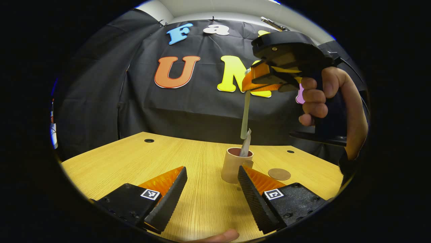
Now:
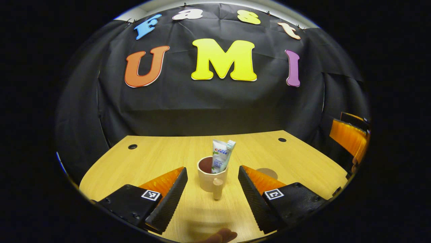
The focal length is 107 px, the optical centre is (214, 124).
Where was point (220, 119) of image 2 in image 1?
[237, 128]
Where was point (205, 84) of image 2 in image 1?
[228, 95]
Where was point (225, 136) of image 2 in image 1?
[238, 145]
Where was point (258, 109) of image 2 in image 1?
[270, 122]
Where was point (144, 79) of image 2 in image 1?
[174, 82]
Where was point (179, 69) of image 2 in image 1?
[207, 79]
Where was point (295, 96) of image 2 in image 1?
[301, 114]
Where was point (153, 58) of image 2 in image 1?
[185, 65]
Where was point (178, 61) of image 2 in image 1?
[206, 71]
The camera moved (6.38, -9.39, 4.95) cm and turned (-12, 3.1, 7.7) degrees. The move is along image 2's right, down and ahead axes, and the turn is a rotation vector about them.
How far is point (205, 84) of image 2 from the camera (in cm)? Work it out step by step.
Same point in image 1: (228, 95)
Lens distortion: too large to triangulate
Depth ≈ 52.6 cm
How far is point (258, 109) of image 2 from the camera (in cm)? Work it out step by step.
Same point in image 1: (270, 122)
Lens distortion: too large to triangulate
Depth ≈ 59.7 cm
